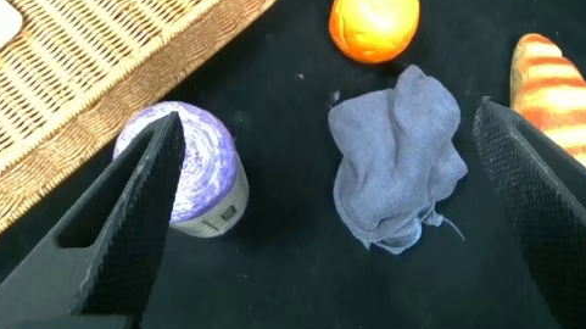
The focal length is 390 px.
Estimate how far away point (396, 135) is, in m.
0.273
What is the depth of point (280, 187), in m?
0.306
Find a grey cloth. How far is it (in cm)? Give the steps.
Pixel: (395, 159)
Edge pixels: (388, 88), (408, 248)
Size in pixels = √((408 − 388)² + (248 − 88)²) = 161 px
Actual size ≈ 11.9 cm
Distance from the camera = focal length × actual size / size in pixels = 390 × 11.9 / 161 = 28.8 cm
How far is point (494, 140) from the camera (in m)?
0.109
